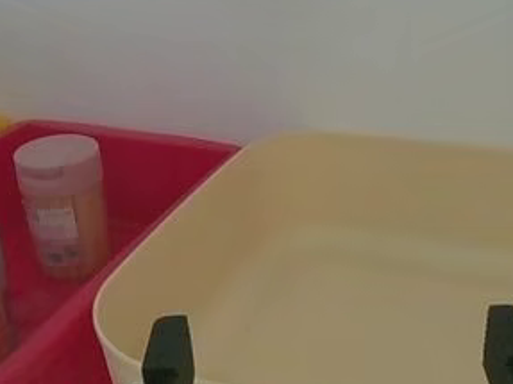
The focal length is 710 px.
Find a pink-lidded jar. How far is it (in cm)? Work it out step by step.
Location: (59, 170)
Edges: (54, 137), (75, 278)
Size in the image = √((75 − 54)² + (278 − 137)²) = 143 px
Real size ≈ 8.9 cm
Depth = focal length × real size ÷ size in the image = 710 × 8.9 ÷ 143 = 44.2 cm
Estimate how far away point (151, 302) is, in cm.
34.0
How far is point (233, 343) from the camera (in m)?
0.395
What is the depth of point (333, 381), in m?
0.370
